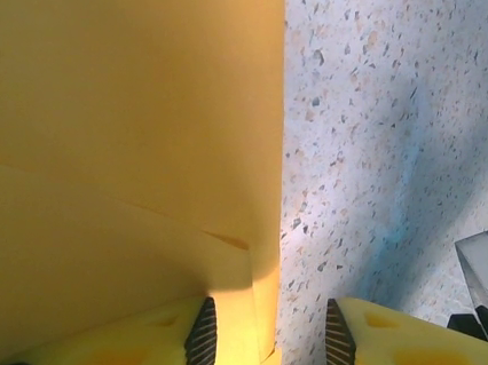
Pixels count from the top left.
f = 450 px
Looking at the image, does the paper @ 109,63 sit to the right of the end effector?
No.

